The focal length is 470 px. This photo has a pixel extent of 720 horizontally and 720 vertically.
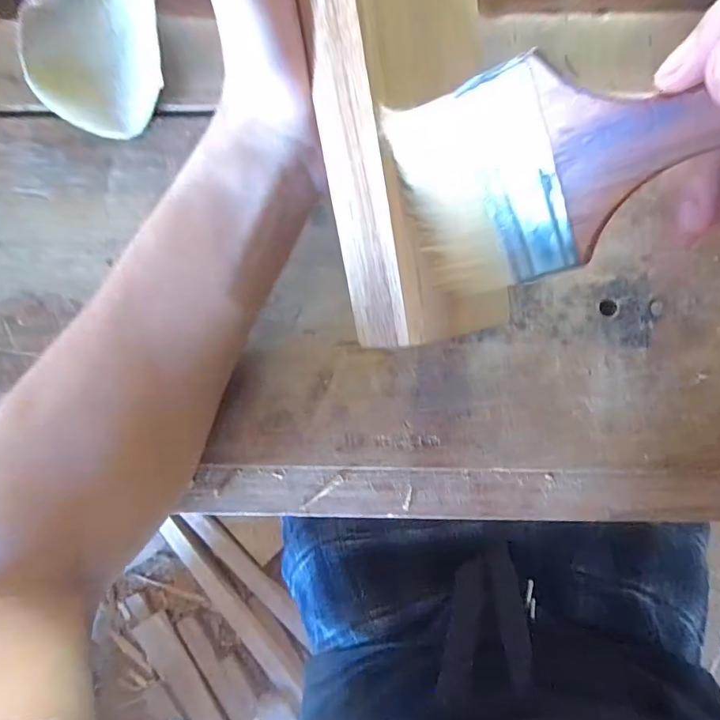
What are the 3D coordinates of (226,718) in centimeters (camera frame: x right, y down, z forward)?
(-32.1, 88.1, 110.8)

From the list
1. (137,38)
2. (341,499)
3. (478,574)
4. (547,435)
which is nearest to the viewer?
(547,435)

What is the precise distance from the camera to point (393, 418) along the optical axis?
10.35 inches

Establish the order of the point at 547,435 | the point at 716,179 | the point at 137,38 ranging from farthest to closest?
1. the point at 137,38
2. the point at 547,435
3. the point at 716,179

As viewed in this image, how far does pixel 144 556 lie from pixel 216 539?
19.7cm

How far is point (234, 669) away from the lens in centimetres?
112.2

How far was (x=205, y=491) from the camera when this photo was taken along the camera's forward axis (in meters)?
0.290

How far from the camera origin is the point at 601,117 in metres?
0.148

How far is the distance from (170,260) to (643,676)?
461mm

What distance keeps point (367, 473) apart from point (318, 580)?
20.8 centimetres

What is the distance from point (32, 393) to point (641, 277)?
1.015 ft

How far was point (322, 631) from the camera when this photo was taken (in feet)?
1.350

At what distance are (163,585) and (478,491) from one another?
117.4 cm

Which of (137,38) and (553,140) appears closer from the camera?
(553,140)

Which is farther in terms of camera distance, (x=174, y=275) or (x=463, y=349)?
(x=463, y=349)

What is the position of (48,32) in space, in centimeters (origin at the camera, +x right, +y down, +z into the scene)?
(-17.0, -18.0, 29.8)

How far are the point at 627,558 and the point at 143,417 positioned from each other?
16.79 inches

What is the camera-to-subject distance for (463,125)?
0.172 meters

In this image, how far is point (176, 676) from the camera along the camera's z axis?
1.131 metres

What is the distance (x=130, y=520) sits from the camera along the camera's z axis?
23.6 centimetres

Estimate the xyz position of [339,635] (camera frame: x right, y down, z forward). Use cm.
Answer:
(-1.6, 24.4, 39.4)

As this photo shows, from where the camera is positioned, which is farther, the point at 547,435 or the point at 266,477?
the point at 266,477

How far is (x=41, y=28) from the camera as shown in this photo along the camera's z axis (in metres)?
0.298
